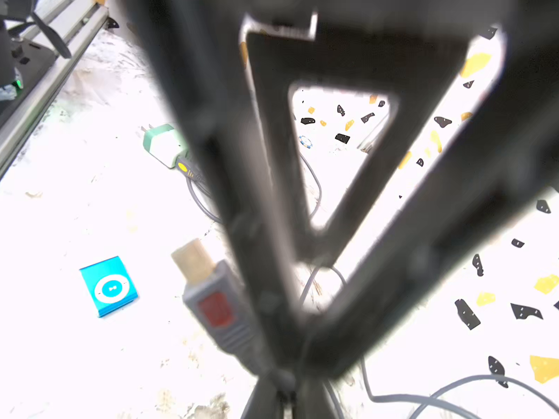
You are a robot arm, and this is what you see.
range the desk at 49,344 to the spot at 445,301 (inches): 24.4
the desk at 49,344 depth value (inches): 6.8
the spot at 136,89 behind the spot at 164,206 (depth) (inches): 3.6
measured depth of the spot at 445,301 (inches): 19.5
sensor-to-spot at 455,316 distance (inches): 18.9
